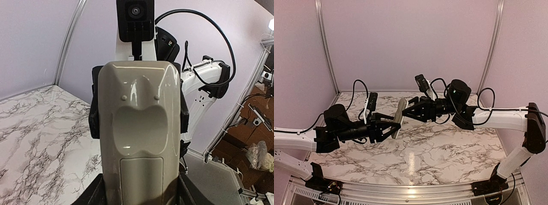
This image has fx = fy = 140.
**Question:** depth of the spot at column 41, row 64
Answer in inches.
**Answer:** around 25.1 in

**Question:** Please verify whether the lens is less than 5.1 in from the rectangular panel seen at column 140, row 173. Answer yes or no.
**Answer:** yes

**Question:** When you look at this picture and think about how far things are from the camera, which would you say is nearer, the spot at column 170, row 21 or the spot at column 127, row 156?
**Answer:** the spot at column 127, row 156

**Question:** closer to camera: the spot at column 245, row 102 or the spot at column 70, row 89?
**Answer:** the spot at column 245, row 102

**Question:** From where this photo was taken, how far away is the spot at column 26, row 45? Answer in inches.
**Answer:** around 19.0 in

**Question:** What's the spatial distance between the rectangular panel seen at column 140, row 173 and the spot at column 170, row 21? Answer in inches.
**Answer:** around 27.6 in

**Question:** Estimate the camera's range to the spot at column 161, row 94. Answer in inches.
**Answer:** around 3.1 in

